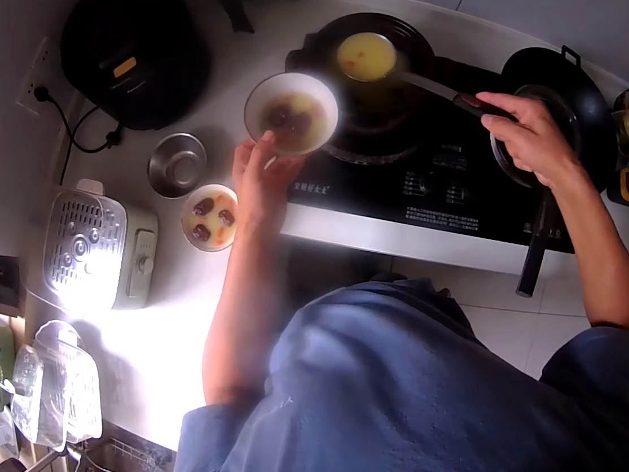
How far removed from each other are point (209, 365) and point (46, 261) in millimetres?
501

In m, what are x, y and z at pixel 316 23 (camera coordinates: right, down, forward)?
(0.002, -0.496, 0.708)

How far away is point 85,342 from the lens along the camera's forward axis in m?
0.692

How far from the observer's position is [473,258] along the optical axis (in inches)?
30.39

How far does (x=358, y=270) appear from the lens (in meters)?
1.453

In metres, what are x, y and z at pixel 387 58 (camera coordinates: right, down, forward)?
(0.113, -0.274, 0.483)

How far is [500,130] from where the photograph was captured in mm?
331

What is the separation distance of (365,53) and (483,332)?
59.36 inches

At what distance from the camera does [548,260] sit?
1.572 metres

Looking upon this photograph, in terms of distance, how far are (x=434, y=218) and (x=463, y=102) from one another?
343 mm

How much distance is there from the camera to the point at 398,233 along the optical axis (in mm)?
700

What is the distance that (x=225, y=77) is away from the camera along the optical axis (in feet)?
2.449

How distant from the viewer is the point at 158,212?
0.705 metres

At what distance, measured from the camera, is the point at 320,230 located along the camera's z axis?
0.666 meters

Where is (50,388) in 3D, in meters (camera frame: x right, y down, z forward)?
(-0.697, 0.429, 0.659)

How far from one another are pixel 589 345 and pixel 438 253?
47.2 cm

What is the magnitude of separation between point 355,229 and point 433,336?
373mm
